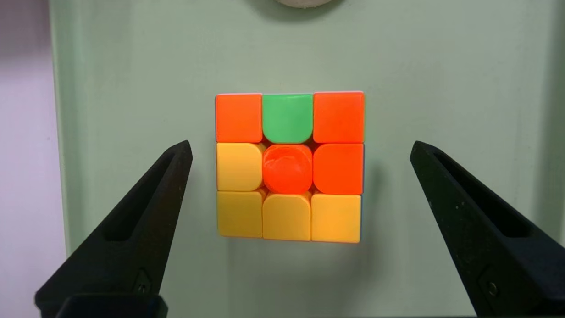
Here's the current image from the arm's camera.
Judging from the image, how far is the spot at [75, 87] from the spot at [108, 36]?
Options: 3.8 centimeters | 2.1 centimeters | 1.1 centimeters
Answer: 3.8 centimeters
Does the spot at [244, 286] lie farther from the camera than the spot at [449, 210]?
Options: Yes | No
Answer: Yes
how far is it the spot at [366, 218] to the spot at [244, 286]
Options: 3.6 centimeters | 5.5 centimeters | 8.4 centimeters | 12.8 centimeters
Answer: 8.4 centimeters
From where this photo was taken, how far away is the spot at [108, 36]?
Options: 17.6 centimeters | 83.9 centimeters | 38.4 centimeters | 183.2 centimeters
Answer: 17.6 centimeters
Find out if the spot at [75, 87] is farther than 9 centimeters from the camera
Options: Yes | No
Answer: Yes
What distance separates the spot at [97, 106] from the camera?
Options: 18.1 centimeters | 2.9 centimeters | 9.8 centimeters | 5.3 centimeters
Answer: 18.1 centimeters
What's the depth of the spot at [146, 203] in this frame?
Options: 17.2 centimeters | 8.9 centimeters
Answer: 8.9 centimeters
